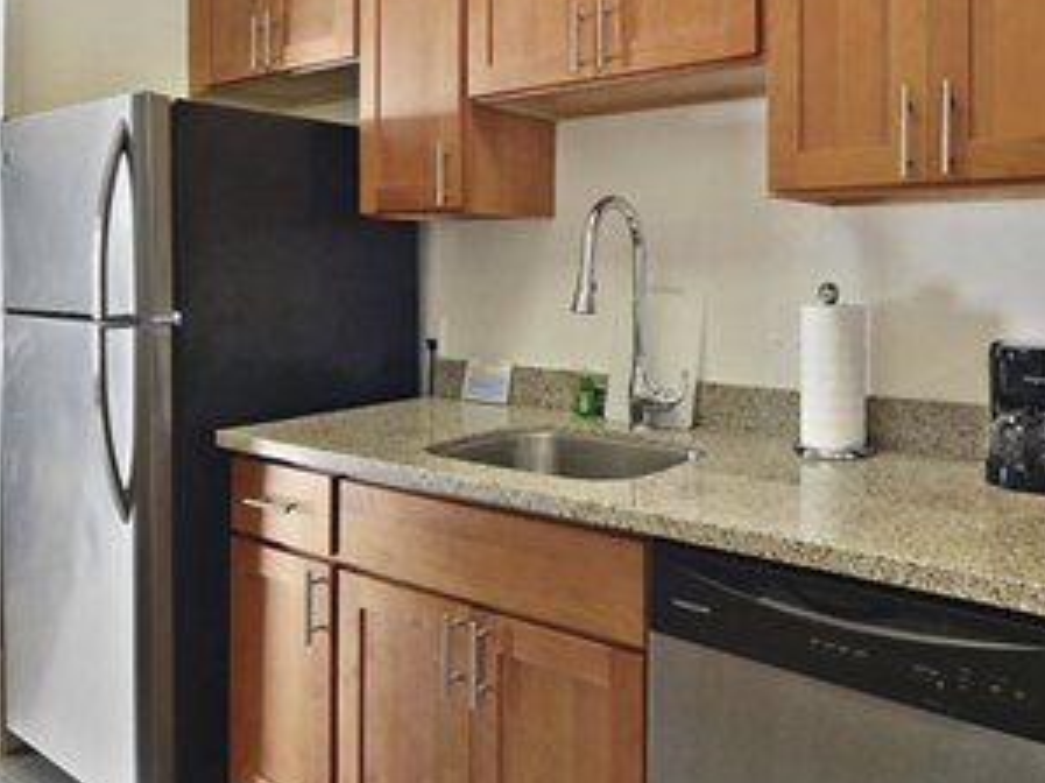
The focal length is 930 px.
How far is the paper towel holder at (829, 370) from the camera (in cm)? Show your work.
Endpoints: (833, 282), (832, 461)
Real size ≈ 34.4 cm
Size in pixels = √((833 - 832)² + (461 - 282)²) = 179 px
Depth = focal length × real size / size in pixels = 930 × 34.4 / 179 = 178.7 cm
